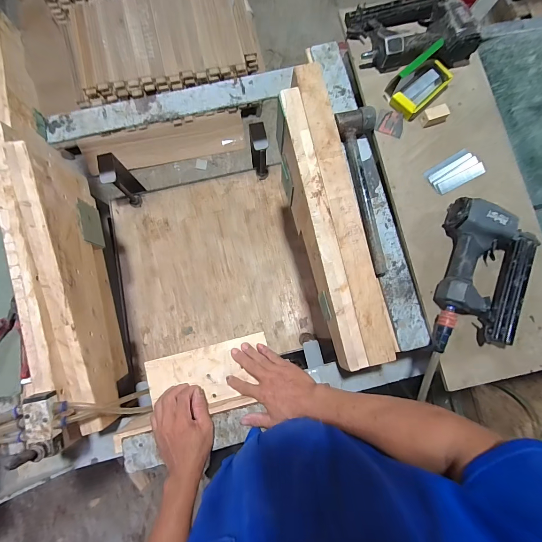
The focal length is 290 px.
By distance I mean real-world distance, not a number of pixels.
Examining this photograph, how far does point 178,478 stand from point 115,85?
1.344 metres

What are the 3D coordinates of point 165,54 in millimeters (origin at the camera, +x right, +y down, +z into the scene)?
(-431, -880, 1160)

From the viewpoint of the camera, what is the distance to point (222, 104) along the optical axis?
0.745 metres

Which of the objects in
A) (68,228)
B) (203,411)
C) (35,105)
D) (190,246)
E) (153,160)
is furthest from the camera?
(153,160)

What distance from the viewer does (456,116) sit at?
0.593m

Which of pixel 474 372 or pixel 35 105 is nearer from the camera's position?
pixel 474 372

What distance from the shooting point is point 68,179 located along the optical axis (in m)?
0.639

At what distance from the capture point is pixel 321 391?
48.9 centimetres

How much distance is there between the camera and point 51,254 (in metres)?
0.530

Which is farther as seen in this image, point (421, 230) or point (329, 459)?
point (421, 230)

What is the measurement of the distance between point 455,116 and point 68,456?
1.096m

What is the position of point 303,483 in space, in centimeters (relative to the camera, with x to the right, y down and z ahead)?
(3.5, 22.8, 30.7)

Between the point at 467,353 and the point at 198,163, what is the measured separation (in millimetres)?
1371

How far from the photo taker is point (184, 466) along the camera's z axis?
463 millimetres

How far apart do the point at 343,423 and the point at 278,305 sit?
60.0 centimetres

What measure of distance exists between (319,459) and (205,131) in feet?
4.812

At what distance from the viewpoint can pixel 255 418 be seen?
515mm

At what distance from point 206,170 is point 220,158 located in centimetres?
9.8

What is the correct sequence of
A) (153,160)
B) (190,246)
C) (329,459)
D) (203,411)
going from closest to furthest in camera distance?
(329,459) → (203,411) → (190,246) → (153,160)

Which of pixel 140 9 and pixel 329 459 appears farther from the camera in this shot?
pixel 140 9

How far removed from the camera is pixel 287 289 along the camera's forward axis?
3.387 ft

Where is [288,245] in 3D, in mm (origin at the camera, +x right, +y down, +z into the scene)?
(65, -97, 1078)

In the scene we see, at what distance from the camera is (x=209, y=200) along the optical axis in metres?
1.102
